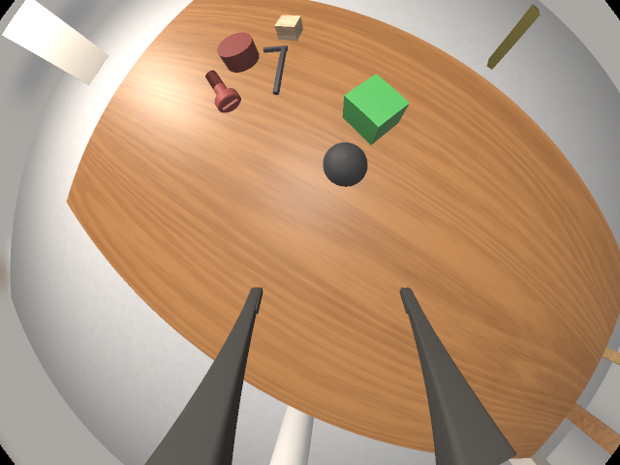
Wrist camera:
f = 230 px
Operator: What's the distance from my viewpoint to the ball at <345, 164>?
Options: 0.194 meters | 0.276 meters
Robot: 0.194 meters
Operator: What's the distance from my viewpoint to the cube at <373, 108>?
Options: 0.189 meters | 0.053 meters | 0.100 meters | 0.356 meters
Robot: 0.189 meters
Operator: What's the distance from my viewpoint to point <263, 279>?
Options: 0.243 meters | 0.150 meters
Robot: 0.243 meters
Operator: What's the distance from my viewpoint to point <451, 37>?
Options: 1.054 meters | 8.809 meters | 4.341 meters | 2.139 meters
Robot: 1.054 meters
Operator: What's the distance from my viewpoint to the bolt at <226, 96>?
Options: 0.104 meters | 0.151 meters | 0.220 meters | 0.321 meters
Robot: 0.220 meters
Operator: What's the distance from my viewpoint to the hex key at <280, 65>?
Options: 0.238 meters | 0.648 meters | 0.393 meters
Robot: 0.238 meters
